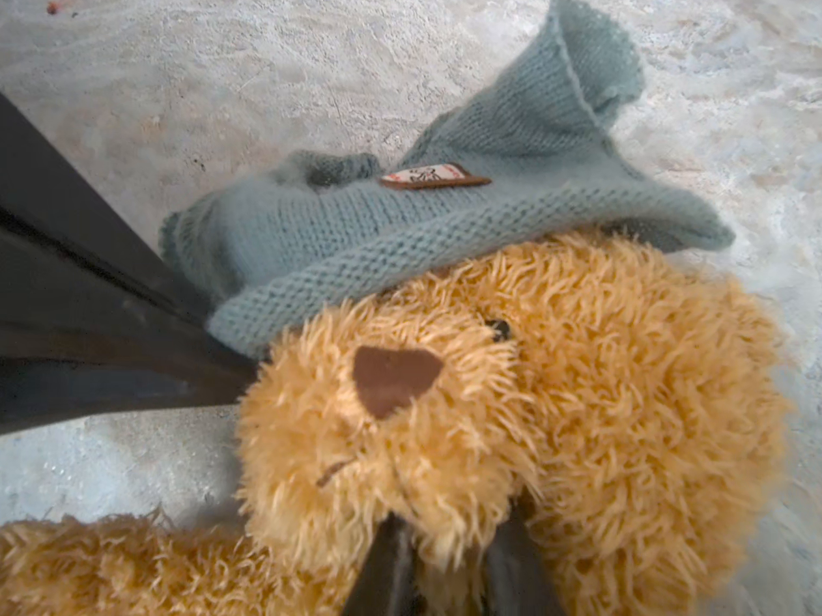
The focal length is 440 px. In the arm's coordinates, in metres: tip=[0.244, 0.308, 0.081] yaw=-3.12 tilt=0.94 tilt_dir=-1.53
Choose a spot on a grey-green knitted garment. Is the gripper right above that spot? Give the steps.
Grey-green knitted garment: at (306, 237)
Spot straight below the gripper: (436, 507)
Error right in the picture ~ -0.030 m
Error up in the picture ~ 0.053 m
Picture right, in the arm's axes = (cos(yaw), sin(yaw)) = (cos(-3.12), sin(-3.12)) = (-1.000, -0.022)
Picture up, in the arm's axes = (-sin(yaw), cos(yaw)) = (0.022, -1.000)
Move = error right * picture right + error up * picture up = -0.030 * (-1.000, -0.022) + 0.053 * (0.022, -1.000) = (0.031, -0.052) m
New position = tip + move = (0.244, 0.308) + (0.031, -0.052) = (0.275, 0.256) m
Length of the move = sqrt(0.031**2 + (-0.052)**2) = 0.061 m
Lined up (within 0.02 m)? 0.061 >= 0.02, so no
